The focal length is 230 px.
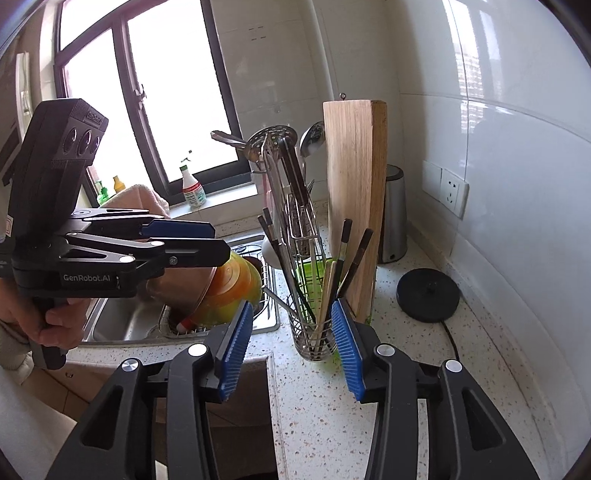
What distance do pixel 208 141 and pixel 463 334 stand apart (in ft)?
3.436

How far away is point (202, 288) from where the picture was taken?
0.549 m

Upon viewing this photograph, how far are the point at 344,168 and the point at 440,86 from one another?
0.333 m

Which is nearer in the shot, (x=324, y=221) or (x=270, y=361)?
(x=270, y=361)

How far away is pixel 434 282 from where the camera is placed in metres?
0.480

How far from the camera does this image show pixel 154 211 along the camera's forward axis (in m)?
0.636

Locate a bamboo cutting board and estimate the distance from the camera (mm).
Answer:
(353, 186), 299 mm

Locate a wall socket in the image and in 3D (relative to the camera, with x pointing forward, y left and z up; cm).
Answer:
(447,187), at (45.4, -35.2, 12.5)

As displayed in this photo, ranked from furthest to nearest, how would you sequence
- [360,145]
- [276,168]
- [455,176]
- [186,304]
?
1. [186,304]
2. [455,176]
3. [276,168]
4. [360,145]

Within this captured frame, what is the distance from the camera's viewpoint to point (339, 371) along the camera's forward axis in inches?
15.15

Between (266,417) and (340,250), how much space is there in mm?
905

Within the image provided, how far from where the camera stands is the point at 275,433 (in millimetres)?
298

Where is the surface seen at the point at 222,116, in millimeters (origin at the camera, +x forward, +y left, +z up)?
(806, 286, 491)

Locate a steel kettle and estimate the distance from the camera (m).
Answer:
(393, 212), 0.536 m

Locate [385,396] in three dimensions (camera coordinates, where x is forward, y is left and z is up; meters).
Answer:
(0.063, -0.031, -0.053)

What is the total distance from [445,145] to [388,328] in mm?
427

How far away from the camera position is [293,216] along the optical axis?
0.356 m

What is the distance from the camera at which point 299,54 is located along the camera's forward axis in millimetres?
577

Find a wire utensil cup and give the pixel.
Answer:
(315, 343)

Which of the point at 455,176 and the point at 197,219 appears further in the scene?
the point at 197,219

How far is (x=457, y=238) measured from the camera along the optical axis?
0.464 meters
